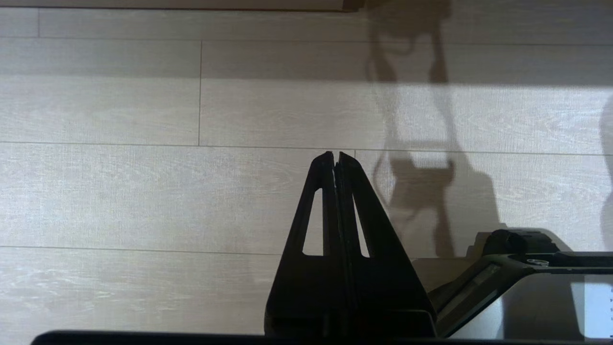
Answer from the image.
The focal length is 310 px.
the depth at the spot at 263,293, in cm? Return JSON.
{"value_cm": 57.5}
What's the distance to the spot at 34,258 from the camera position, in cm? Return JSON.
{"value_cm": 58.5}
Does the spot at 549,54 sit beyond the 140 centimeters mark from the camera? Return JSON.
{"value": false}
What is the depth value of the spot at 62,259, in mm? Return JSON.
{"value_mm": 585}
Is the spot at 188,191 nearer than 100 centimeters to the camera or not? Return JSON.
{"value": true}
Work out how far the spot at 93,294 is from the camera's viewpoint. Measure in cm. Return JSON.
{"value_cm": 58.4}
